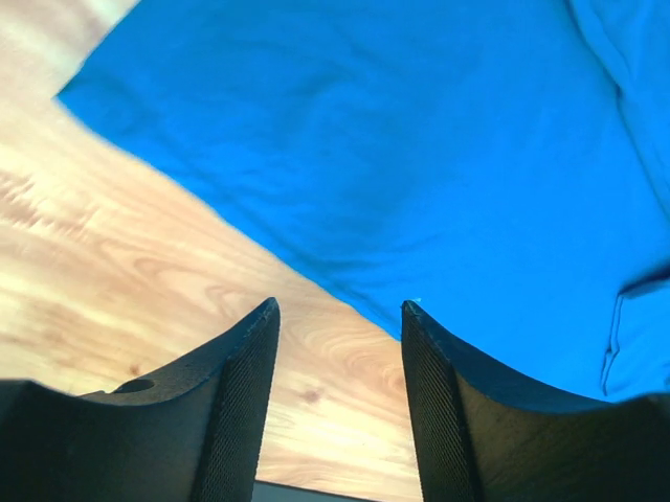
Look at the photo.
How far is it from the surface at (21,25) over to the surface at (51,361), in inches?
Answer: 7.2
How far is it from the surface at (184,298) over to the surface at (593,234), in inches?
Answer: 11.3
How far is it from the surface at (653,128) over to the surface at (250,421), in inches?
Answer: 11.6
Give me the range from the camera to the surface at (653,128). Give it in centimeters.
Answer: 25.6
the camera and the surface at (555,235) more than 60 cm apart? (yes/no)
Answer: no
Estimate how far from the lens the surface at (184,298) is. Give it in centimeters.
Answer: 24.2
